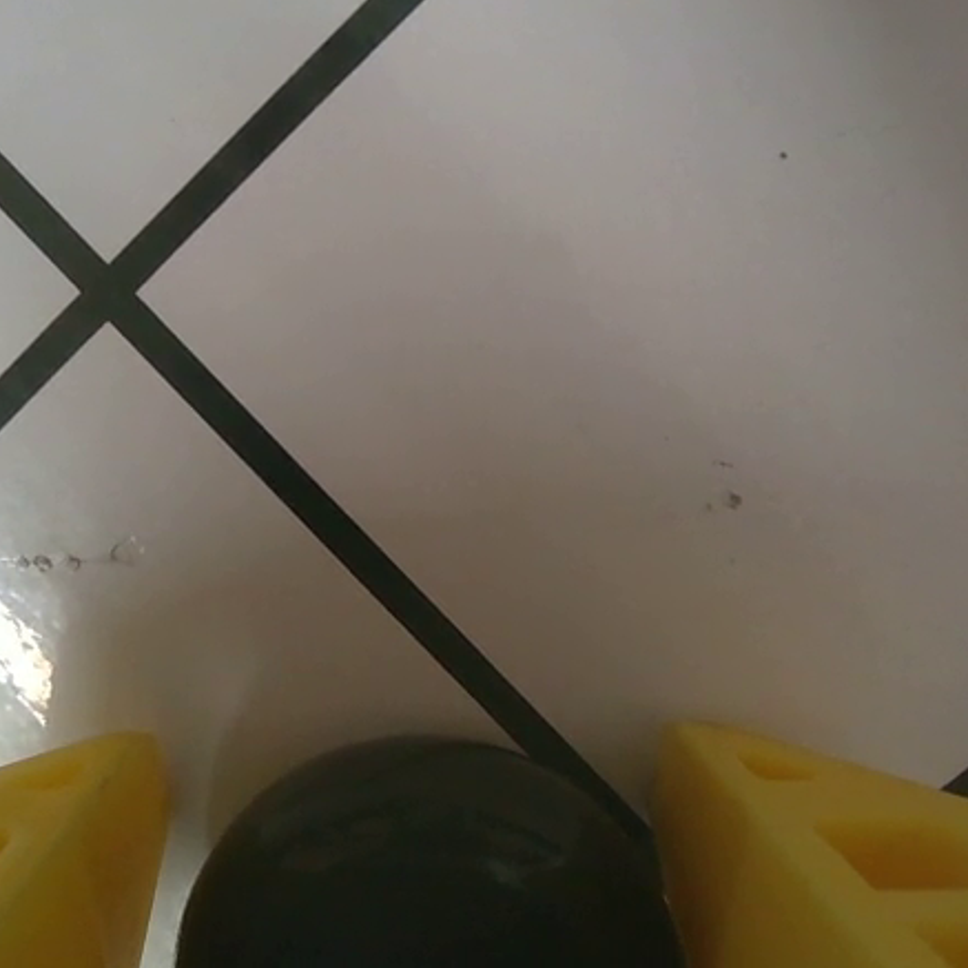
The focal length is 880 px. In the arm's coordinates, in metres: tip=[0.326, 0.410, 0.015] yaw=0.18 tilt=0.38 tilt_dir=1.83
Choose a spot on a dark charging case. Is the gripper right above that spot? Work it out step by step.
Dark charging case: at (421, 867)
Going straight down, the gripper lands at: (406, 775)
Error right in the image: about 0.002 m
Error up in the image: about 0.003 m
Image right, in the arm's axes = (cos(yaw), sin(yaw)) = (cos(0.18), sin(0.18)) = (0.984, 0.179)
Image up, in the arm's axes = (-sin(yaw), cos(yaw)) = (-0.179, 0.984)
Move = error right * image right + error up * image up = 0.002 * (0.984, 0.179) + 0.003 * (-0.179, 0.984) = (0.001, 0.003) m
Goal = tip + move = (0.326, 0.410) + (0.001, 0.003) = (0.327, 0.413) m
Length of the move = sqrt(0.001^2 + 0.003^2) = 0.003 m
Lined up (within 0.02 m)? 0.003 < 0.02, so yes
